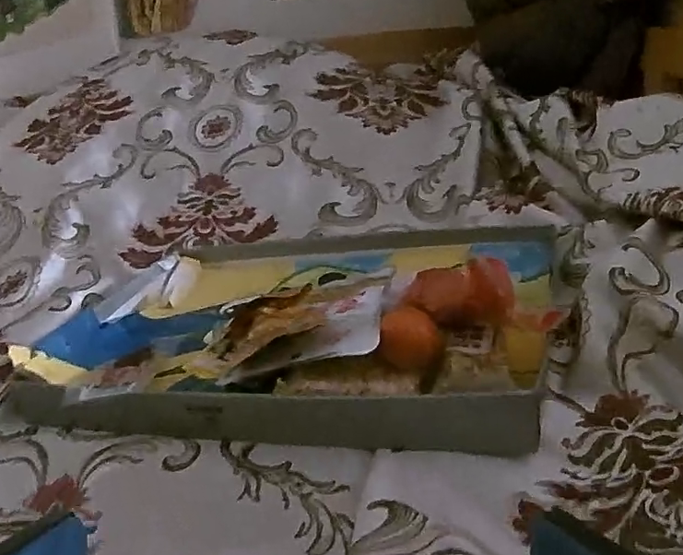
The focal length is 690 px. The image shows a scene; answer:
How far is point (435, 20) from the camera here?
1.229 m

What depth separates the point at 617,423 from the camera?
0.342 m

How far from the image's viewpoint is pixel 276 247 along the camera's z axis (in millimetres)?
617

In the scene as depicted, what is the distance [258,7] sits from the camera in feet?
3.943

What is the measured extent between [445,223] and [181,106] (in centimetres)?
37.7

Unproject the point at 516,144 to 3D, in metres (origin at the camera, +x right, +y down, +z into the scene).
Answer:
(0.187, -0.145, 0.717)

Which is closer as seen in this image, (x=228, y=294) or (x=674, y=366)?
(x=674, y=366)

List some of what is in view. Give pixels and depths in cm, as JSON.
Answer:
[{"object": "snack tray", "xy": [292, 421], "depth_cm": 36.2}]

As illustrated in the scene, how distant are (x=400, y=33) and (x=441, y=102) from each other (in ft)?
1.375

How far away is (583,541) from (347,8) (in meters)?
1.237

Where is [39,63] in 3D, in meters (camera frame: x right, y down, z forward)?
(-0.574, -0.427, 1.199)

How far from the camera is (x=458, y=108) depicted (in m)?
0.815

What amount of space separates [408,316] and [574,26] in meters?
0.594

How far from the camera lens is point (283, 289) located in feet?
1.914

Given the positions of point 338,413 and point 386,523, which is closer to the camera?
point 386,523

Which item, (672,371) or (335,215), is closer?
(672,371)

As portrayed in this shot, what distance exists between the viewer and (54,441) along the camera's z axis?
39.5 cm

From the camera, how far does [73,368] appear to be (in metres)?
0.475
